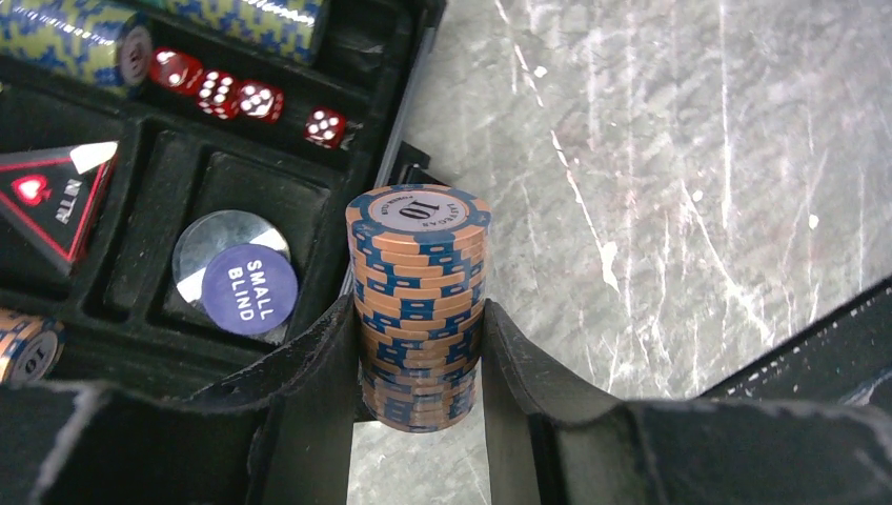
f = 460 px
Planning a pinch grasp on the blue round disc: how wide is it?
48 mm
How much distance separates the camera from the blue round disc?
235 mm
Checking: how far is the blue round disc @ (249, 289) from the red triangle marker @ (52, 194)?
104 mm
